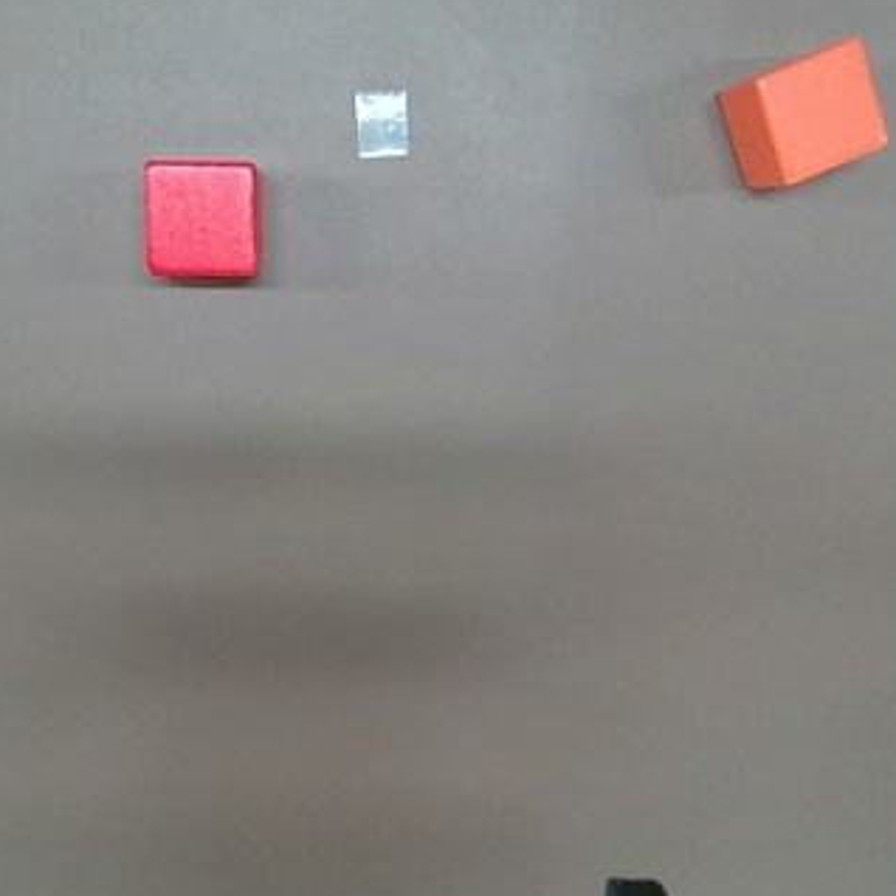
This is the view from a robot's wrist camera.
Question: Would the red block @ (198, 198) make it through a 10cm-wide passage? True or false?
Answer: True

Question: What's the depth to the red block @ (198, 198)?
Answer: 486mm

